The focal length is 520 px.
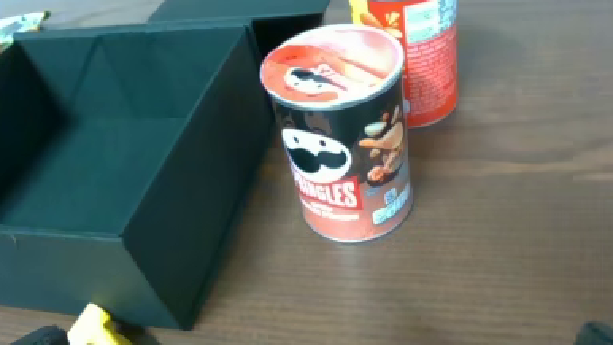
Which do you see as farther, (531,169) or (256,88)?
(256,88)

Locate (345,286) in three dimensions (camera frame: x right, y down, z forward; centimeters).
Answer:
(2.1, 6.1, 27.2)

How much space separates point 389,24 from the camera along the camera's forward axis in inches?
12.05

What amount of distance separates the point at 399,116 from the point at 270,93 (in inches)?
2.51

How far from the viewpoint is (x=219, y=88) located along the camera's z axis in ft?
0.99

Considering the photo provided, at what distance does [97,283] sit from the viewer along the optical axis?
0.828 feet

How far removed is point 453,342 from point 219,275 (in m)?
0.13

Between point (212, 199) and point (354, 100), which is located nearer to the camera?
point (354, 100)

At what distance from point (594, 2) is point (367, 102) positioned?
0.31 meters

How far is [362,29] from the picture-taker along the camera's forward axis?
0.883 ft

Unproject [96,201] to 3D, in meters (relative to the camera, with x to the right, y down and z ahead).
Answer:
(-0.145, 0.020, 0.358)

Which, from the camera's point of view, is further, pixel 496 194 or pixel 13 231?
pixel 496 194

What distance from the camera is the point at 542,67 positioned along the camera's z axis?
376 millimetres

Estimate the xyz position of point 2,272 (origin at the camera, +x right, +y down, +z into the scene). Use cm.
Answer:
(-15.9, 5.2, 27.0)

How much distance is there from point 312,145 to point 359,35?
2.60 inches

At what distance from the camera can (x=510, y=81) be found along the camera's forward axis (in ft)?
1.22

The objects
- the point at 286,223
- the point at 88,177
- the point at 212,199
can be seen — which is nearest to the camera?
the point at 212,199

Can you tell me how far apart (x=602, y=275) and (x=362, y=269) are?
0.12m

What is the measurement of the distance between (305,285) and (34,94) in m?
0.28

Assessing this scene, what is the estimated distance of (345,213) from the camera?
277mm

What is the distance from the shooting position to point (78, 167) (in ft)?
1.28

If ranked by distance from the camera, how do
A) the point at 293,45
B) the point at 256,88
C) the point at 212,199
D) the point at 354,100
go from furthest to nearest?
the point at 256,88 > the point at 212,199 > the point at 293,45 > the point at 354,100

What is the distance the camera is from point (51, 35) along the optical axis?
0.39 metres
